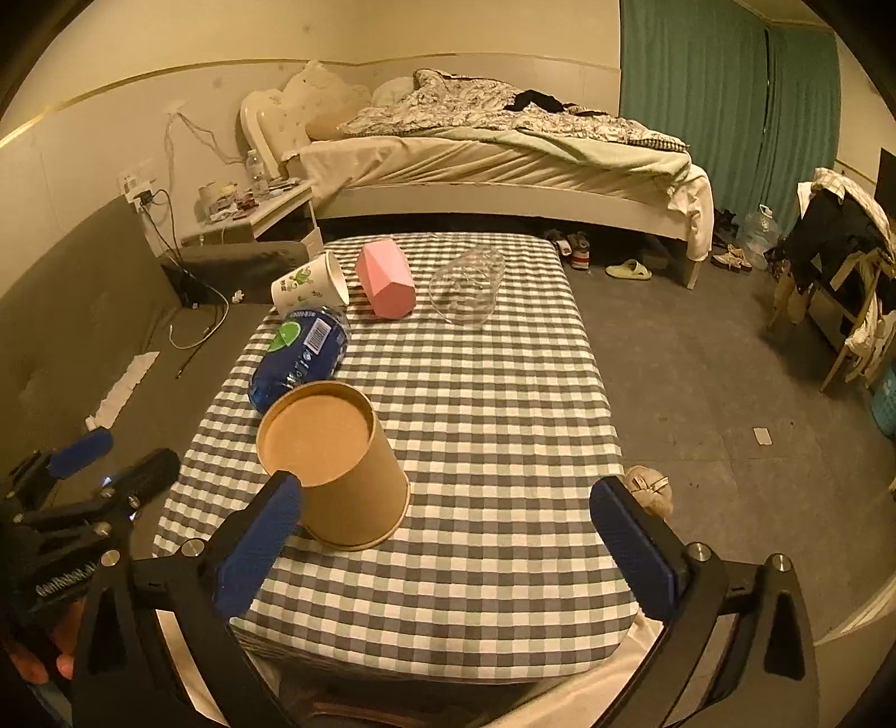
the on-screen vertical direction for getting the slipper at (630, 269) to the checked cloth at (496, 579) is down
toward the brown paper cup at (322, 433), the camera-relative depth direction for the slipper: closer
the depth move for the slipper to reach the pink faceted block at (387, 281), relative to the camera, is closer
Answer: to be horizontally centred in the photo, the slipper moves left.
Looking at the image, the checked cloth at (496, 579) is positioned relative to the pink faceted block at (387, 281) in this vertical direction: down.
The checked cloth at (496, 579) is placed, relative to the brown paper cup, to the right in this shot.
